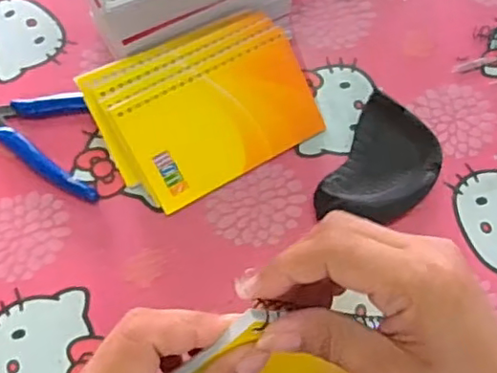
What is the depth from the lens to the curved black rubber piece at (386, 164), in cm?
42.2
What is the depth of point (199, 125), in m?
0.408
